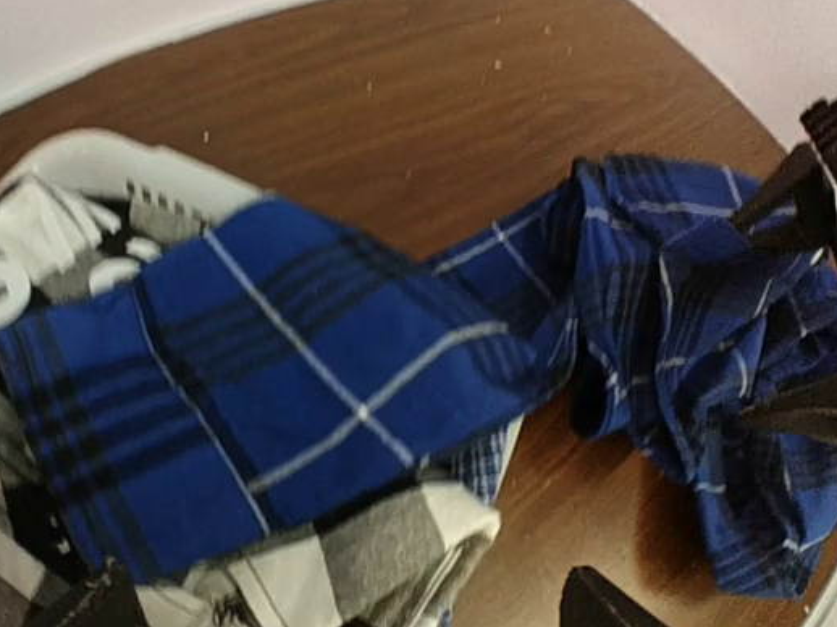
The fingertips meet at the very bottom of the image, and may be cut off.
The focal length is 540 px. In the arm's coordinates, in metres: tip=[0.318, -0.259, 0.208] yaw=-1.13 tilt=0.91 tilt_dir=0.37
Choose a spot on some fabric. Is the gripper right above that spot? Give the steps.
Fabric: at (286, 362)
Spot straight below the gripper: (325, 595)
Gap right in the image ≈ -0.015 m
Gap up in the image ≈ 0.079 m
Image right, in the arm's axes = (cos(yaw), sin(yaw)) = (cos(-1.13), sin(-1.13)) = (0.427, -0.904)
Image up, in the arm's axes = (-sin(yaw), cos(yaw)) = (0.904, 0.427)
Move = gap right × image right + gap up × image up = -0.015 × (0.427, -0.904) + 0.079 × (0.904, 0.427) = (0.065, 0.047) m
Goal = tip + move = (0.318, -0.259) + (0.065, 0.047) = (0.383, -0.212) m
Distance to move = √(0.065² + 0.047²) = 0.080 m
Lined up (within 0.02 m)? 0.080 ≥ 0.02, so no
